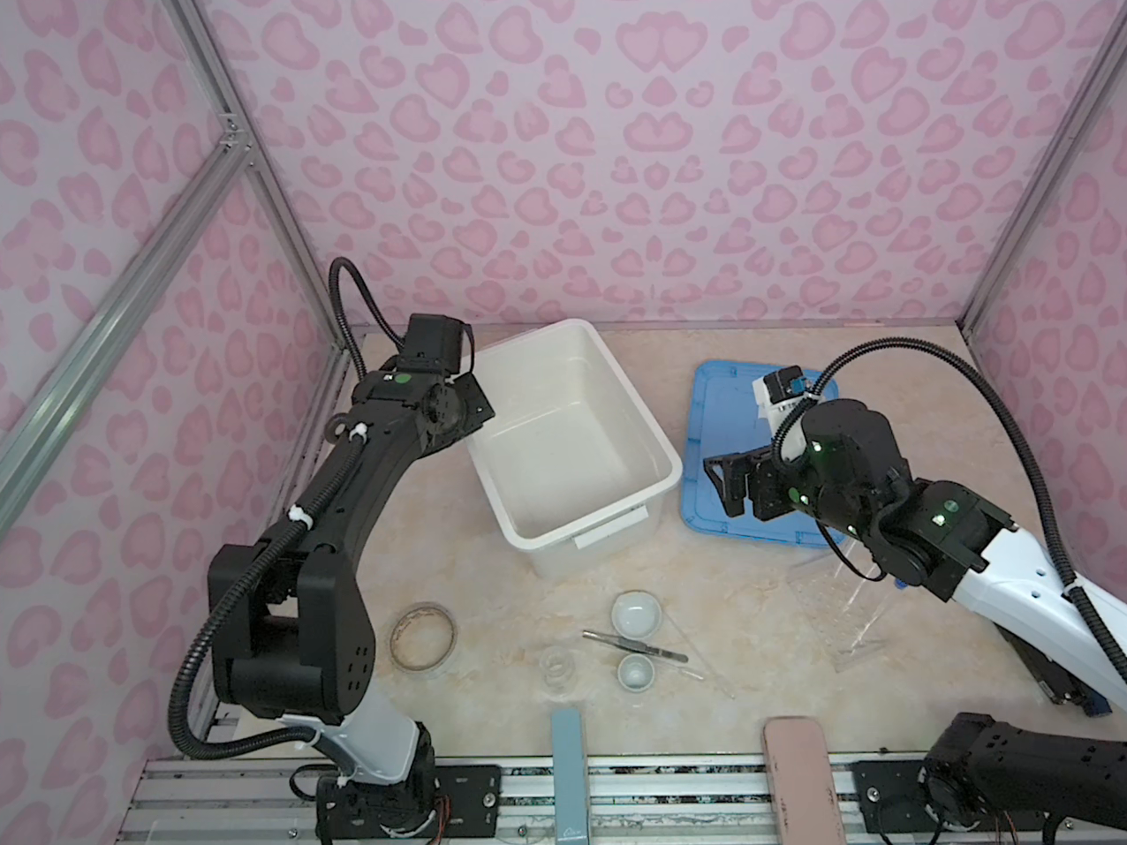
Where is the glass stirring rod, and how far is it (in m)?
(678, 627), 0.880 m
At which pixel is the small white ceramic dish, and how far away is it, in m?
(636, 672), 0.832 m
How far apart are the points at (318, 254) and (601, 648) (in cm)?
80.5
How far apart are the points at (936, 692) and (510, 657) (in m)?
0.542
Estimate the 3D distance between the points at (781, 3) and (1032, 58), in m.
0.357
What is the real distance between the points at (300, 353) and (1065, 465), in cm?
126.7
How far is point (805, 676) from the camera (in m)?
0.840
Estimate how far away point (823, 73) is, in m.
0.923
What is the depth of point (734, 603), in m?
0.902
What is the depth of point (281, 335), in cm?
109.5
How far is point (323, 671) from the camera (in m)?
0.455
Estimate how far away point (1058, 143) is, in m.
0.972
